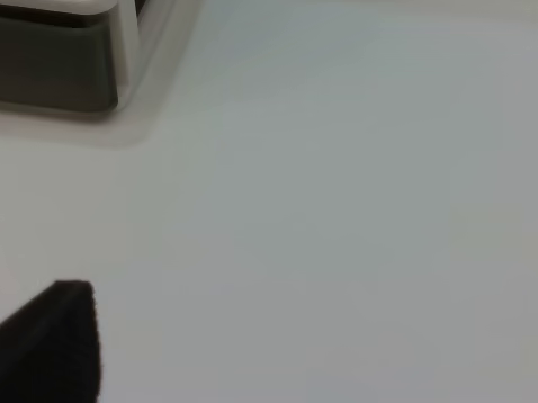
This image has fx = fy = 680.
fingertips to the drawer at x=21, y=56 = 39.1 cm.
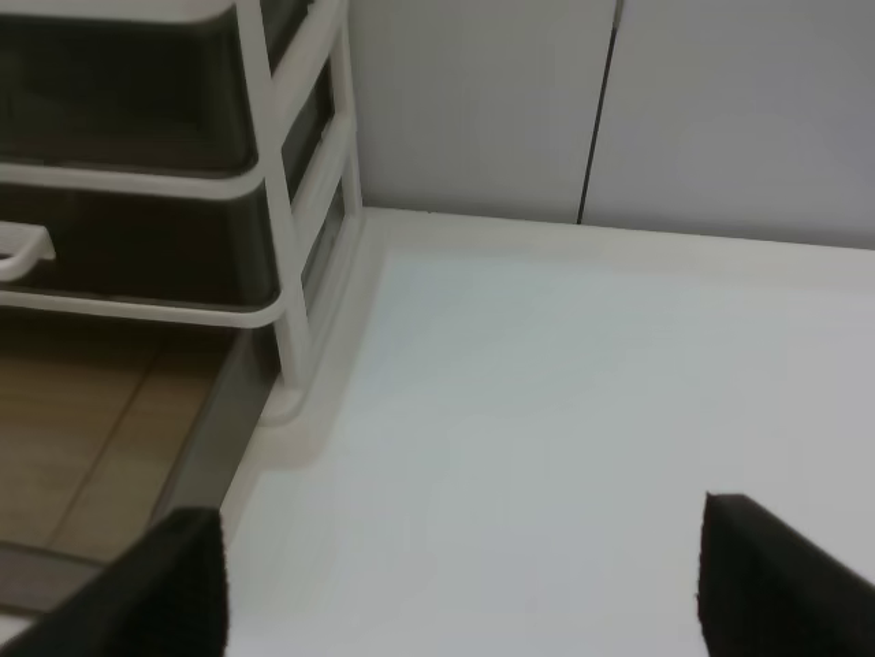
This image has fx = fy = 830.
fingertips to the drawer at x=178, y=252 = 34.3 cm.
